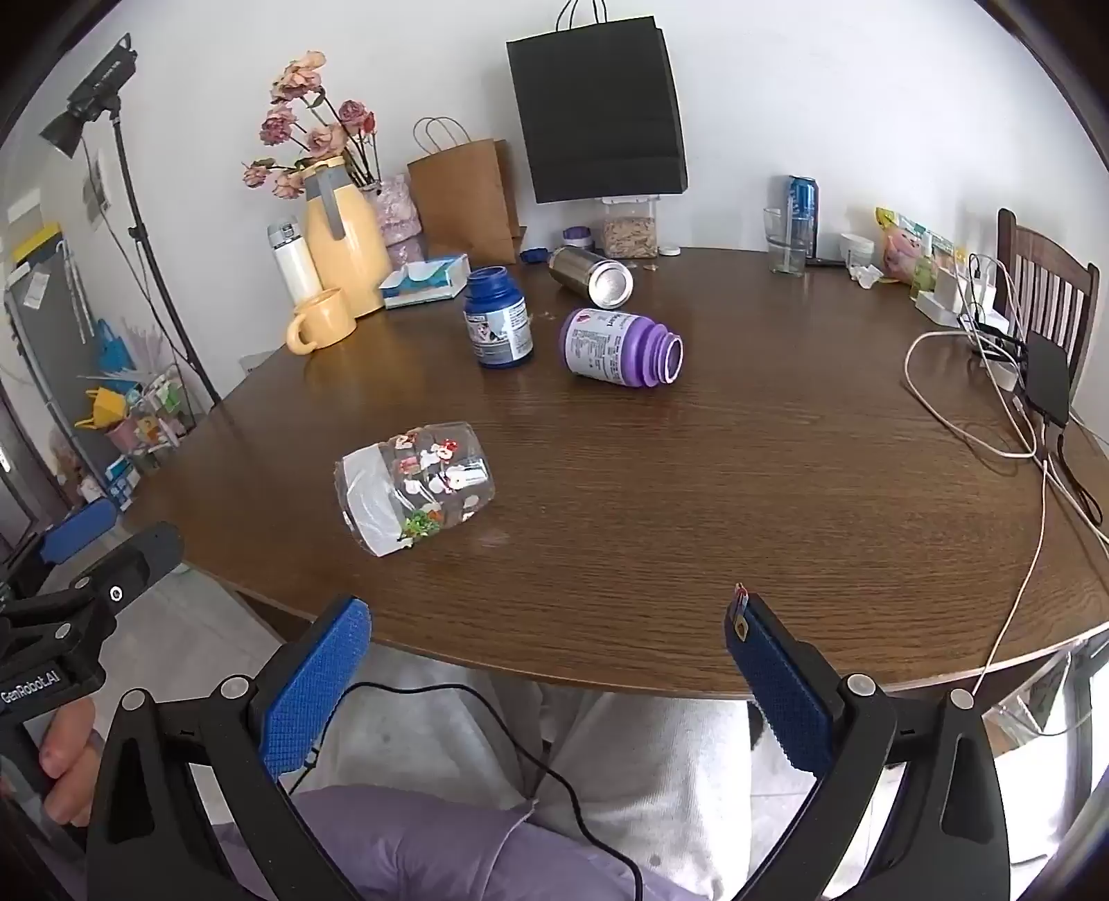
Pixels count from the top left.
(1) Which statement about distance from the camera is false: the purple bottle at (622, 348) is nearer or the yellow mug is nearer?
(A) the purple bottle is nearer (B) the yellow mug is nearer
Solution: B
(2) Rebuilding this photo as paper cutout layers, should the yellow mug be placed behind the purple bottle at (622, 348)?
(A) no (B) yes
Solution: B
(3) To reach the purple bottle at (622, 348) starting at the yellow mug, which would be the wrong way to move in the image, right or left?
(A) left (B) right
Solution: A
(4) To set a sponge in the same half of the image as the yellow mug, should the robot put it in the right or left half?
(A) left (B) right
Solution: A
